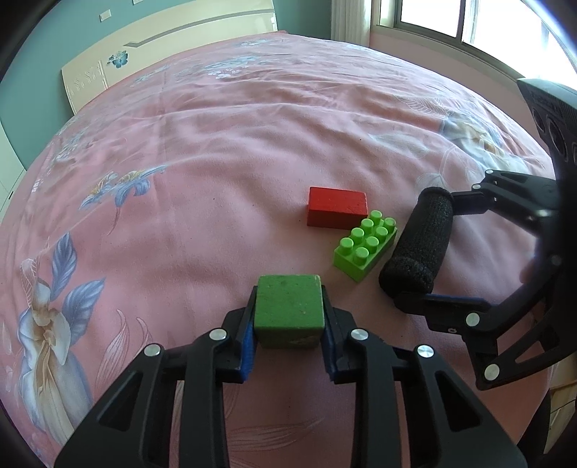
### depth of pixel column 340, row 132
20.4 centimeters

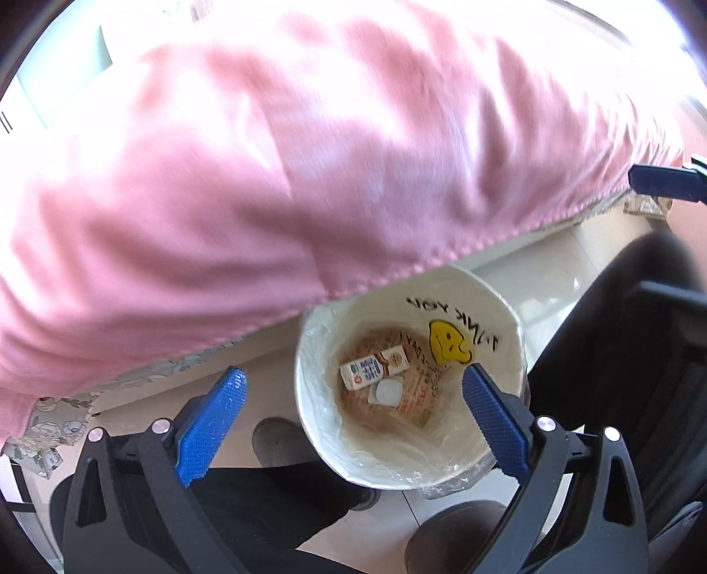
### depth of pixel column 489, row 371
29.5 centimeters

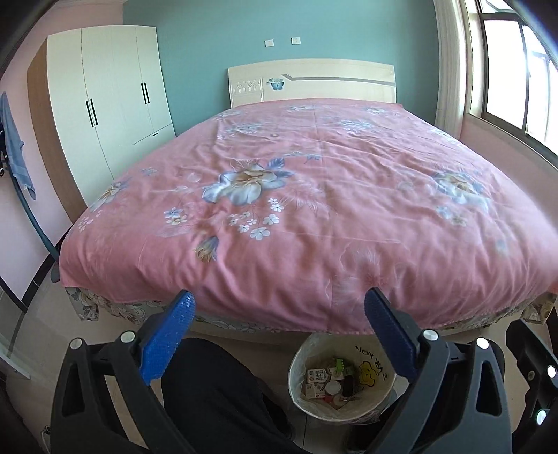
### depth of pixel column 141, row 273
34.4 centimeters

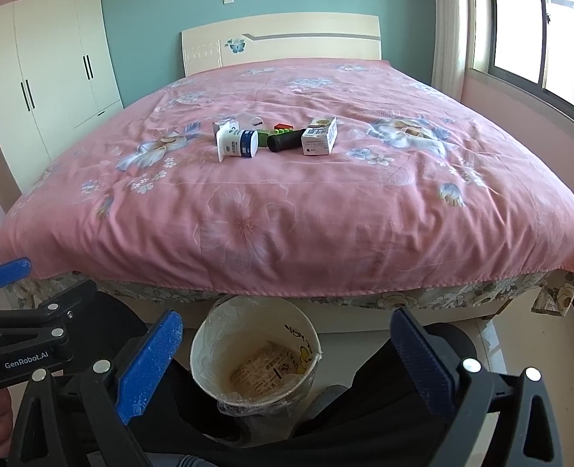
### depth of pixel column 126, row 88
207.2 centimeters

